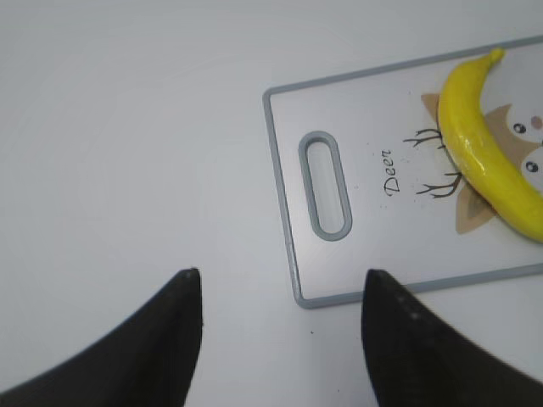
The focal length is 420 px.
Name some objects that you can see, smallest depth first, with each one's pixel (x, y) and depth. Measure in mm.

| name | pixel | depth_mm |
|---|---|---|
| yellow banana | [468, 140] | 379 |
| white cutting board | [427, 242] | 395 |

